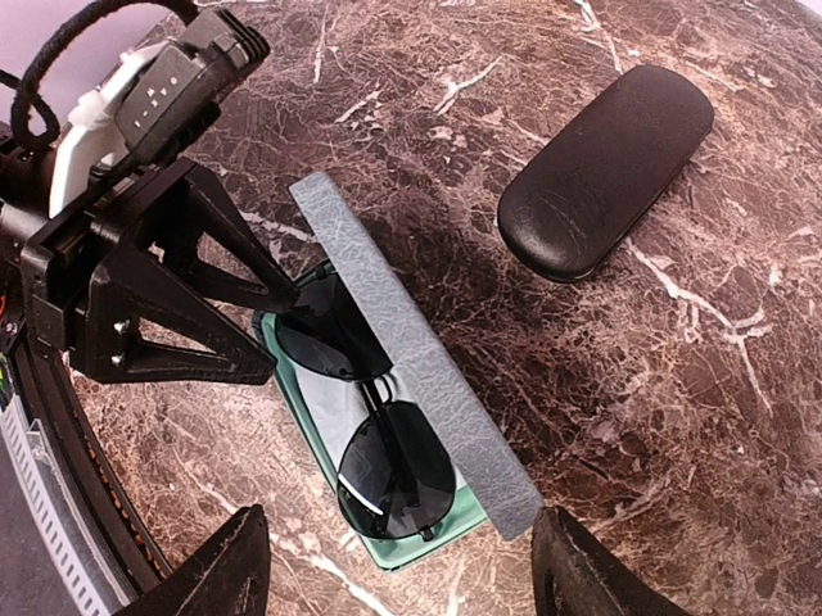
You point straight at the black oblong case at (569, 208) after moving eight centimetres right and five centimetres up.
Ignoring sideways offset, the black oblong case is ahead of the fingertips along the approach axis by fourteen centimetres.
